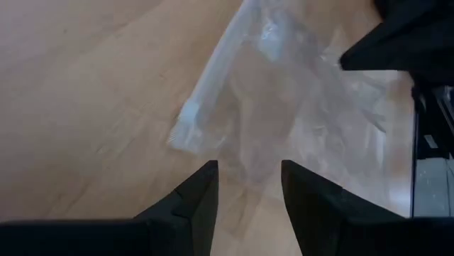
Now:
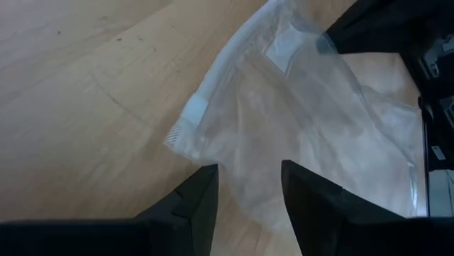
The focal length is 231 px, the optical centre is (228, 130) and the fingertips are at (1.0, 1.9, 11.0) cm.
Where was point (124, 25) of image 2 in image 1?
[121, 22]
